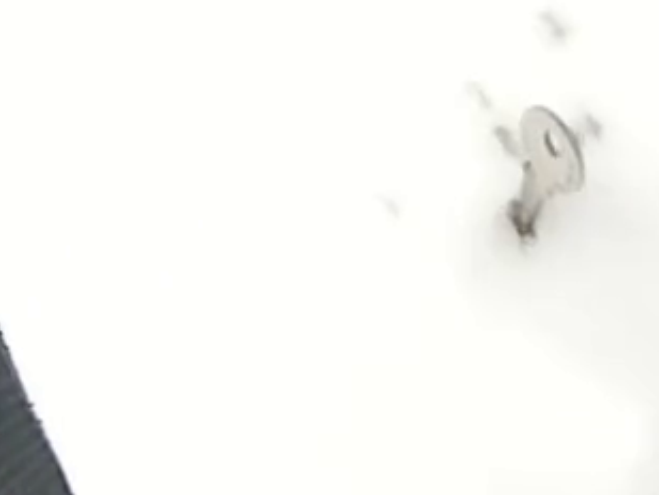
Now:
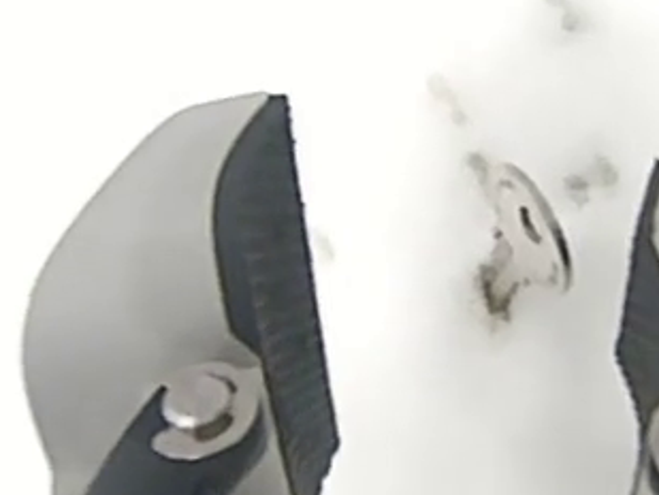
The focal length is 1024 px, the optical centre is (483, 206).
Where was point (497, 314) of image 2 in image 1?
[526, 235]
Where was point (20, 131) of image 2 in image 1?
[134, 163]
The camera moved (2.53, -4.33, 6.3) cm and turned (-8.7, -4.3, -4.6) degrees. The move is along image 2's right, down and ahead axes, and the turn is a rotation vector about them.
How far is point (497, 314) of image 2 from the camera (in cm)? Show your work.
In image 1: (526, 235)
Lens distortion: small
With the camera's turn undone = (526, 235) rotated by (8.7, 4.3, 4.6) degrees = (608, 85)
Shift in y = 85 - 314 = -229 px
Pixels from centre = 85 - 206 = -121 px
Depth = (focal length * move down - pixels from centre * move ahead) / shift = (1024 * (-4.33) - (-121) * 6.3) / (-229) = (-4433.92 - (-762.3)) / (-229) = -3671.62 / (-229) = 16.0 cm
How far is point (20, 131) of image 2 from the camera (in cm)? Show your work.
In image 1: (134, 163)
Lens distortion: small
With the camera's turn undone = (134, 163) rotated by (8.7, 4.3, 4.6) degrees = (223, -17)
Shift in x = 223 - 20 = 203 px
Pixels from centre = 223 - 483 = -260 px
Depth = (focal length * move right - pixels from centre * move ahead) / shift = (1024 * 2.53 - (-260) * 6.3) / 203 = (2590.72 - (-1638)) / 203 = 4228.72 / 203 = 20.8 cm
